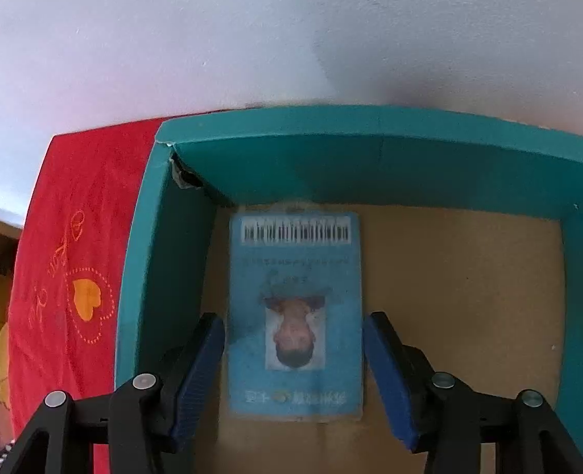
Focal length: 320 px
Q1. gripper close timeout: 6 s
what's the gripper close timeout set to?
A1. 6 seconds

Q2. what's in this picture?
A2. A blue rectangular item with a small picture on it lies inside a teal-rimmed box, with dark gripper fingers reaching in from the bottom.

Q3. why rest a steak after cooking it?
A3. Resting helps the meat hold on to its juices when you cut it.

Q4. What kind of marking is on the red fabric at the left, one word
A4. Floral

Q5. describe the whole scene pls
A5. A teal-walled box with a brown bottom sits on red patterned fabric, with a pale surface behind it. A flat blue item with a small picture on it lies in the box. Two dark gripper fingers come in from the bottom edge, on either side of the item.

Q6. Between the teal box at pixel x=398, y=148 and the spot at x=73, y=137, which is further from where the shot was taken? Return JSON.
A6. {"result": "spot at x=73, y=137"}

